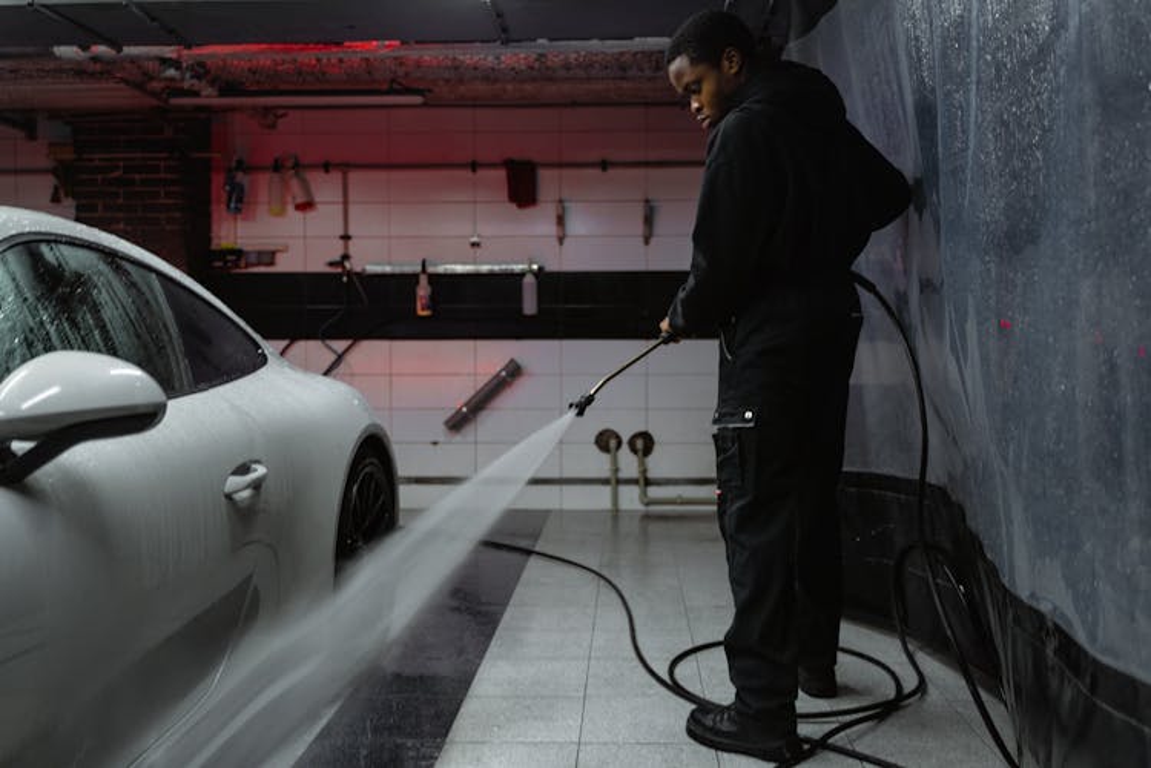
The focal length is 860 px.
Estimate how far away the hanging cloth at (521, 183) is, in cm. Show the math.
Edge pixels: (521, 159), (521, 208)
Actual span ≈ 32.5 cm
Span in pixels = 208 - 159 = 49 px
Distance = focal length · actual span / span in pixels = 860 · 32.5 / 49 = 570.4 cm
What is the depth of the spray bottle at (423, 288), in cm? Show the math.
Edge pixels: (424, 258), (424, 317)
Actual span ≈ 38.6 cm
Span in pixels = 317 - 258 = 59 px
Distance = focal length · actual span / span in pixels = 860 · 38.6 / 59 = 562.6 cm
